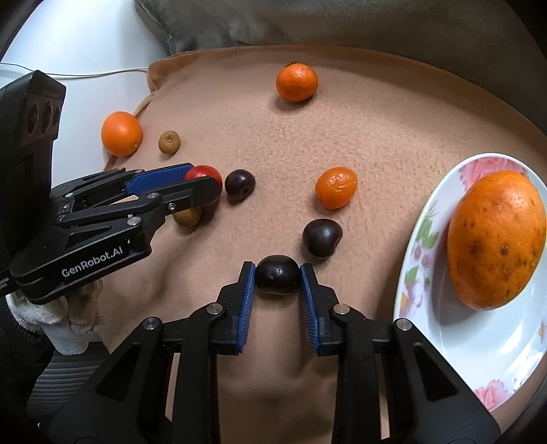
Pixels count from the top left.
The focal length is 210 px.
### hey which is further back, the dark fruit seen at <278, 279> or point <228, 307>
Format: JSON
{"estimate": "dark fruit seen at <278, 279>"}

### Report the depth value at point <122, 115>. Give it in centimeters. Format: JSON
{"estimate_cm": 21.2}

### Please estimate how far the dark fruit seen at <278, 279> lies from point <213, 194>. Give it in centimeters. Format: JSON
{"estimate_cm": 6.8}

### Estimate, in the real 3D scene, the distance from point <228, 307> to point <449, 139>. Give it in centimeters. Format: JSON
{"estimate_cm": 18.0}

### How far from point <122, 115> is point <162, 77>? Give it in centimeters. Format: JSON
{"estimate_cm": 9.7}

